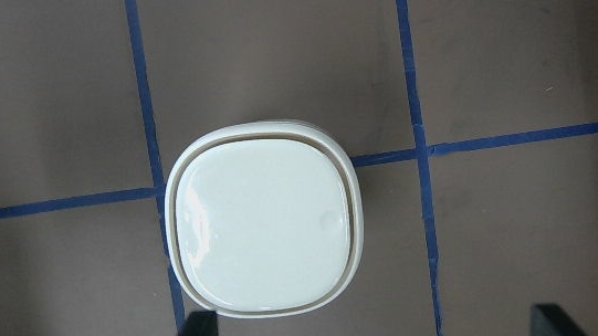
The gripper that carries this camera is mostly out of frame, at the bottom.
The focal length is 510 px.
### What lateral offset separates the lid near (x=262, y=221) from the gripper's fingertips?
(A) left 6.0 cm
(B) right 6.0 cm
(A)

### How far must the end effector move forward until its tips are level with the lid near (x=262, y=221)?
(A) 39.0 cm
(B) 3.8 cm
(C) 8.2 cm
(D) 17.9 cm
(D)

